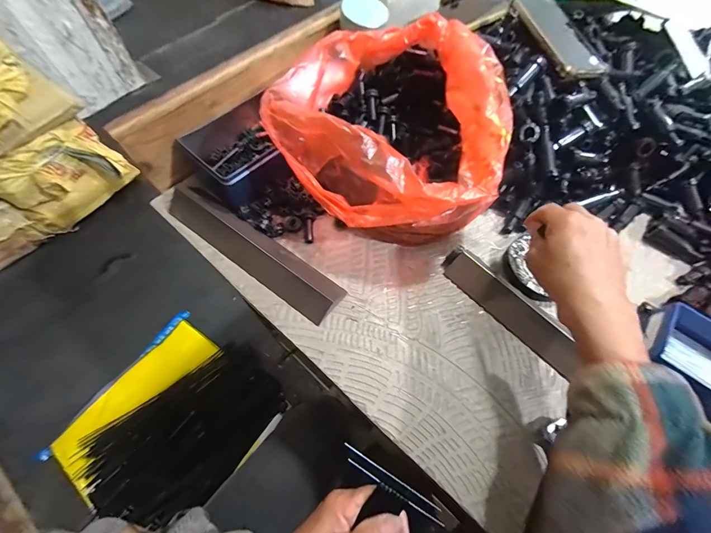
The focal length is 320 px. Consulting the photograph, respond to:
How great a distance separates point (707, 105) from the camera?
457 millimetres

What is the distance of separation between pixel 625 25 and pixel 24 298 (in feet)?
7.125

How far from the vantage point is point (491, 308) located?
362mm

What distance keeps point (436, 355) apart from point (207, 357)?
1022 millimetres

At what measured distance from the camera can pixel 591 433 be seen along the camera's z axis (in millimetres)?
217

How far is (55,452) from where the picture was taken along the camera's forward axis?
0.970 meters

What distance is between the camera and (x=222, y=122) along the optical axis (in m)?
0.412

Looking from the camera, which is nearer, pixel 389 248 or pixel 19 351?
pixel 389 248

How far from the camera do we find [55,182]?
1.234m

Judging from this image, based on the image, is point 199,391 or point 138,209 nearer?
point 199,391

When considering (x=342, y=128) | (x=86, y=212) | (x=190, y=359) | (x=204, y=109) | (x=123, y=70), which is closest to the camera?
(x=342, y=128)

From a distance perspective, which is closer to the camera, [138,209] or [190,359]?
[190,359]

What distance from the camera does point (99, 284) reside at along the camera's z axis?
4.132 ft

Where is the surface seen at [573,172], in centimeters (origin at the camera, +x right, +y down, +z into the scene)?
(28.5, -12.3, 41.8)

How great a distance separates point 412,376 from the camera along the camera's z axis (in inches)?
12.90

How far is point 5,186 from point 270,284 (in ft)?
4.790

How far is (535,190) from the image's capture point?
42.0 cm

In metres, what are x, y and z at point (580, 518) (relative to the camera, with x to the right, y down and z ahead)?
(0.143, 0.161, 0.204)

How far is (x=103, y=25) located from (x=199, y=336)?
1.611 m

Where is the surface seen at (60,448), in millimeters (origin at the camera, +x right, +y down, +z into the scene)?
(-901, 558, 976)

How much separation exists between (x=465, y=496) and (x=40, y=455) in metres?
1.318

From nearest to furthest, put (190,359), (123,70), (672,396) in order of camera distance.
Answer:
(672,396) → (190,359) → (123,70)

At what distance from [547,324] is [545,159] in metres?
0.210
